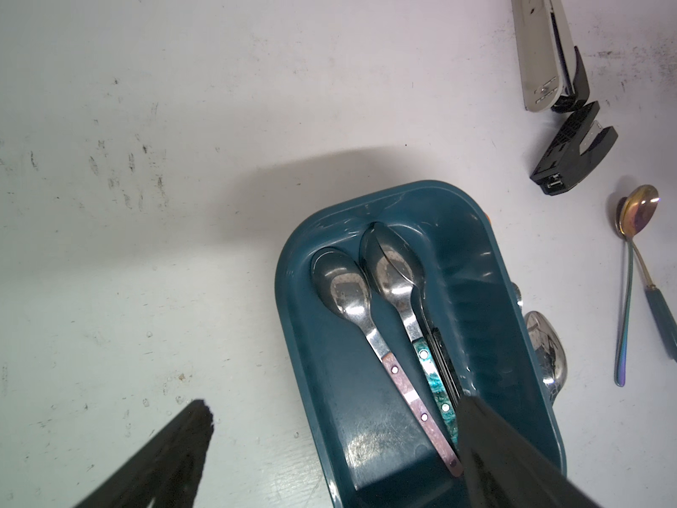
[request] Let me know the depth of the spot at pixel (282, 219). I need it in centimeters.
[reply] Its depth is about 24.4 cm.
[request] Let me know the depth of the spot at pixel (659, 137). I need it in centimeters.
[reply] Its depth is about 36.9 cm.
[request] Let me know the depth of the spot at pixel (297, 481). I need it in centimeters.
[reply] Its depth is about 22.4 cm.
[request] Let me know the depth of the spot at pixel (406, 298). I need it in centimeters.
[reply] Its depth is about 24.1 cm.
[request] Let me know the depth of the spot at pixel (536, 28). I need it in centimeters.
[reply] Its depth is about 31.3 cm.
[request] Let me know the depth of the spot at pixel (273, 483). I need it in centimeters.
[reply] Its depth is about 22.0 cm.
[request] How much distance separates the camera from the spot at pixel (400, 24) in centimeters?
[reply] Depth: 29.5 cm.
